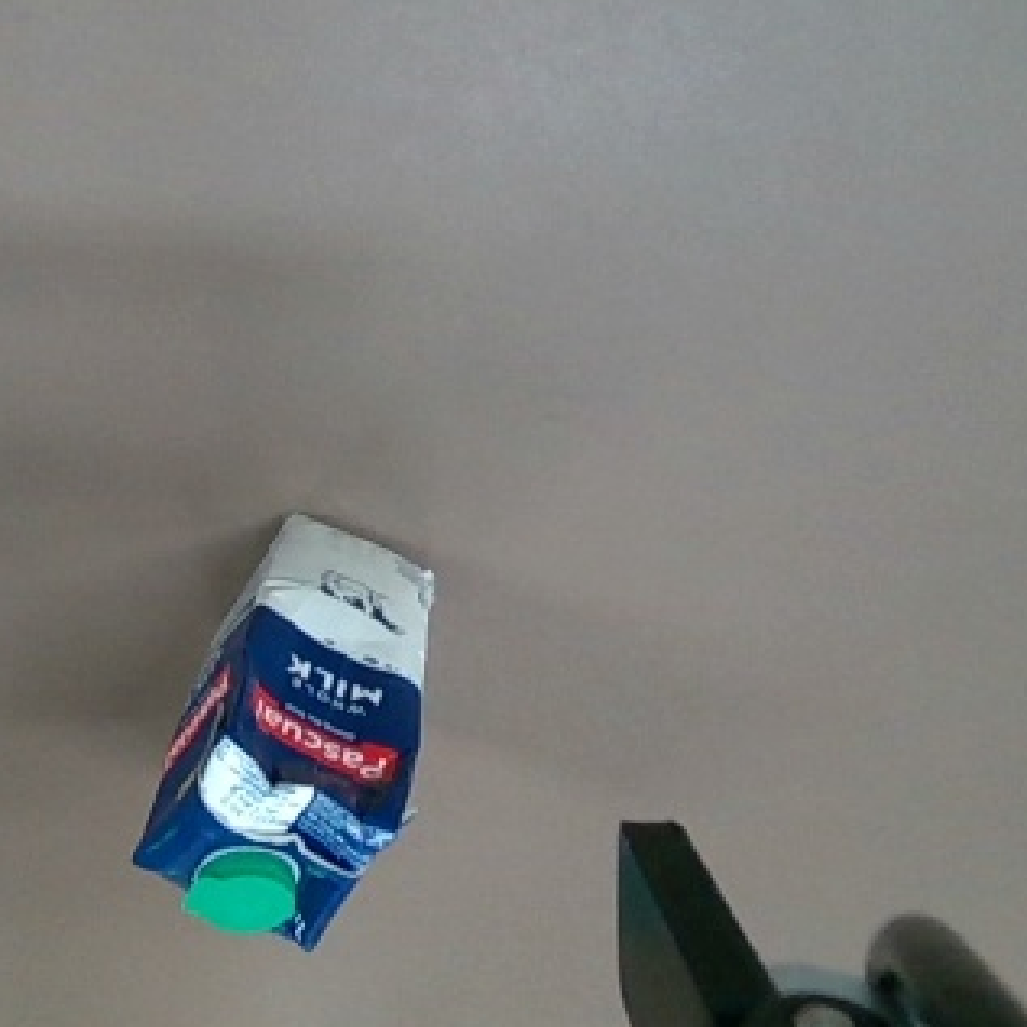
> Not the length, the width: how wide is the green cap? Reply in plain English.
Close to 1.3 inches.
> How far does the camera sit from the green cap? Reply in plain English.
It's 15.3 inches away.
